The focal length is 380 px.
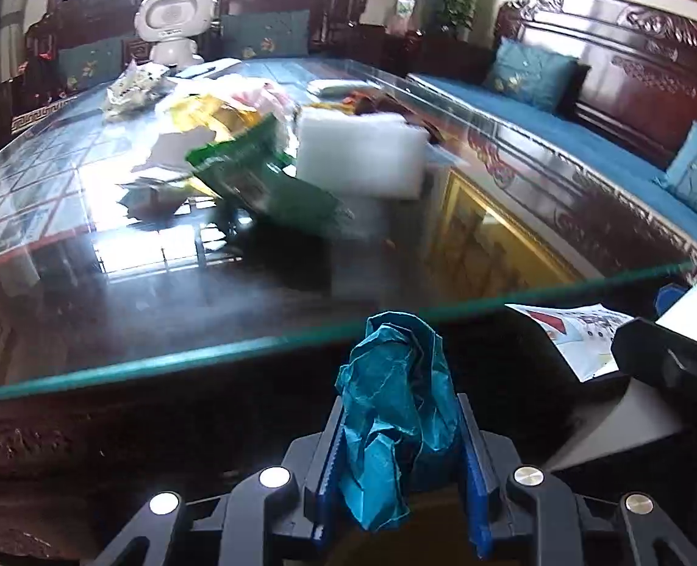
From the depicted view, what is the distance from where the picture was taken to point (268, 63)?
1038 mm

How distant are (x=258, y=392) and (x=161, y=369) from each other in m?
0.04

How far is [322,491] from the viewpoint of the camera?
0.07m

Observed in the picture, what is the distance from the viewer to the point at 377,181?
22.9cm

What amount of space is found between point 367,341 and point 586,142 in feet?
4.30

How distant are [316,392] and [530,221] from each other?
0.23 m

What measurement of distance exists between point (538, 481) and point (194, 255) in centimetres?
20.1

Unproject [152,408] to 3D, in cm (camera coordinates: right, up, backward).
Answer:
(-8.5, -5.1, -13.8)

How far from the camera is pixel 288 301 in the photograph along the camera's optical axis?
0.591 feet

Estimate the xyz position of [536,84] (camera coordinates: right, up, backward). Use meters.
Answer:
(0.793, 0.908, -1.347)

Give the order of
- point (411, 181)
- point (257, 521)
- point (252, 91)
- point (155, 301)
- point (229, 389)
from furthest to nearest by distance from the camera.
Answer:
point (252, 91), point (411, 181), point (155, 301), point (229, 389), point (257, 521)

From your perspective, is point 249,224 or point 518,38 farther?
point 518,38

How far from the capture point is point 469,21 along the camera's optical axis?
5.846 ft

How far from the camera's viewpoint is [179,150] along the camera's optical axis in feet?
0.94

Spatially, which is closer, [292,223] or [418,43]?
[292,223]

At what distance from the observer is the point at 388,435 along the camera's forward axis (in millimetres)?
86

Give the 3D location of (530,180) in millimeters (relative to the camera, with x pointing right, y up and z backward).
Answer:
(191, 115, -361)

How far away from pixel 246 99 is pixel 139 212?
0.20 metres

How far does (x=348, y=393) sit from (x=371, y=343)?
15 mm

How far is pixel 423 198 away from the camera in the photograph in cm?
28.5

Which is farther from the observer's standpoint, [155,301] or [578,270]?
[578,270]

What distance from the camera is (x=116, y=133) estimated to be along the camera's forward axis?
42.5 cm

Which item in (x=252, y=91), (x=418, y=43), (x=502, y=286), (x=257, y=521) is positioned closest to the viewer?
(x=257, y=521)
